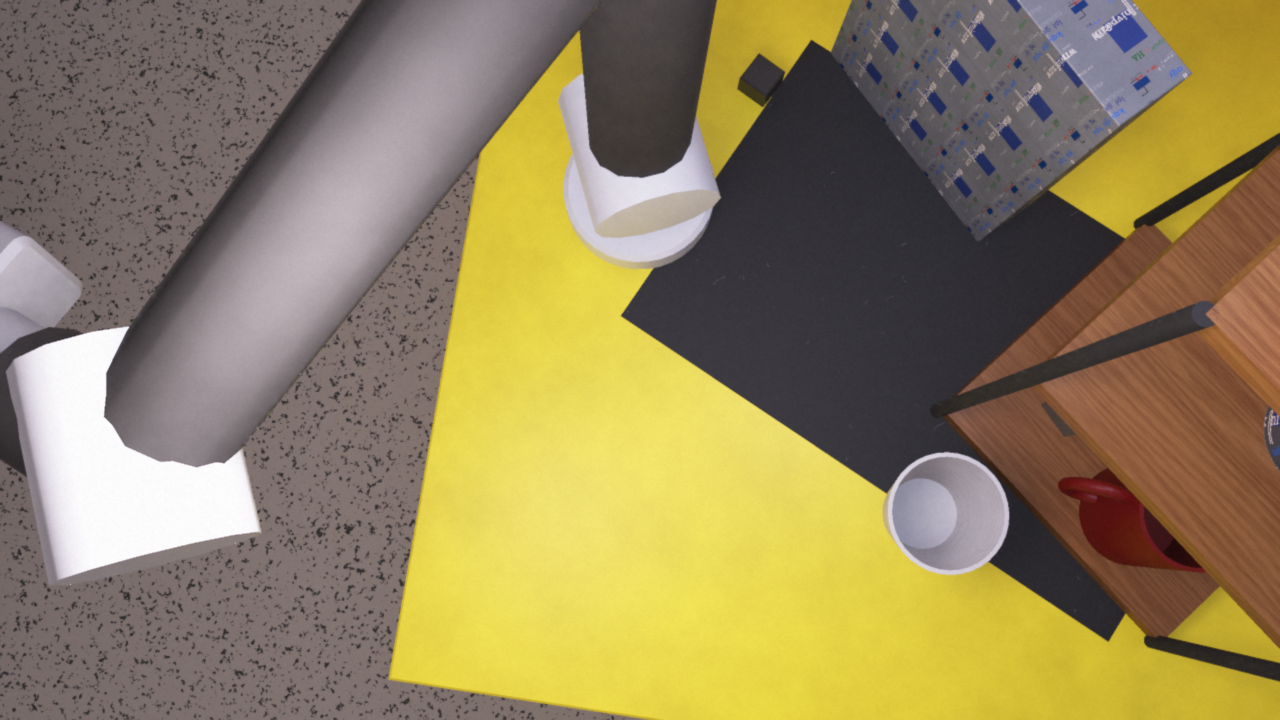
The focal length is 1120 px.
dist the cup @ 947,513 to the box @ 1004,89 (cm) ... 33.6
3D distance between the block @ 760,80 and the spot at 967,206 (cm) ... 19.5
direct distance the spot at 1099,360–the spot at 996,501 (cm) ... 26.8
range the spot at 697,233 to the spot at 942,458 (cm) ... 25.6
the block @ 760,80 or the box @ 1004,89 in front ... box
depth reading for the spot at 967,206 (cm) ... 89.6
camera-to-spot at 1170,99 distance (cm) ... 93.8
